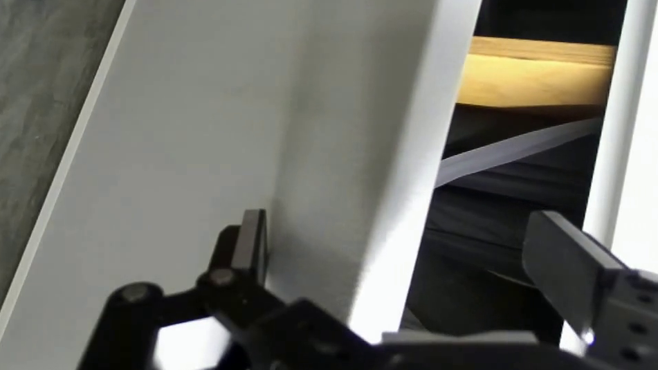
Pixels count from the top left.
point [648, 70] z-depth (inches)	17.1
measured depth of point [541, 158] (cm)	59.8
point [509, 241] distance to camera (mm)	631
